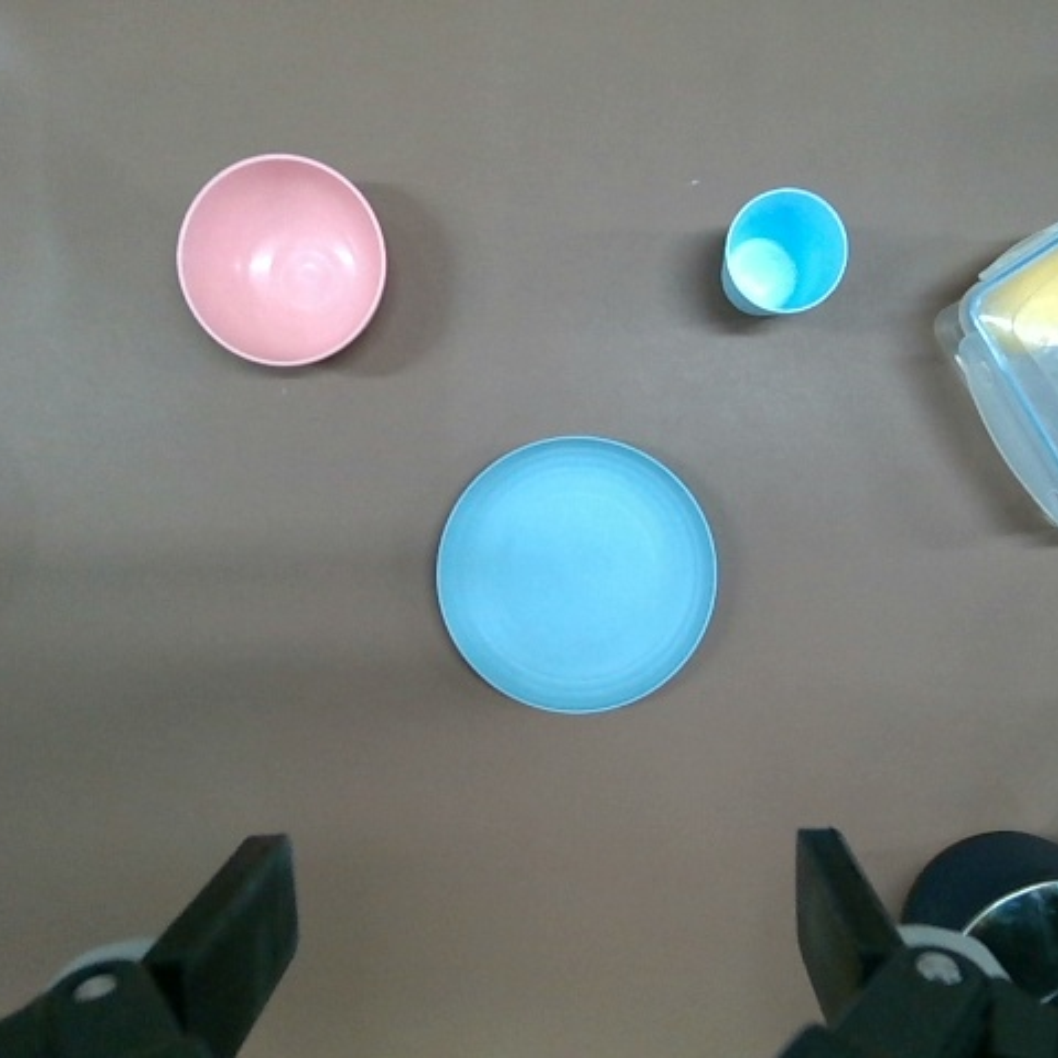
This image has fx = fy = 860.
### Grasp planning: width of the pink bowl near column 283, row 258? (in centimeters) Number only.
13.4

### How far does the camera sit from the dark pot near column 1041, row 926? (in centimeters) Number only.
56.8

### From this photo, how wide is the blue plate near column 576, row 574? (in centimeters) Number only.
20.4

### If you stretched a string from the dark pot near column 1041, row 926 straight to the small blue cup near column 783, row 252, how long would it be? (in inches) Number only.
19.2

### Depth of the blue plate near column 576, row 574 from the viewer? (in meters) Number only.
0.627

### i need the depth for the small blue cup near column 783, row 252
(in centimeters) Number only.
57.9

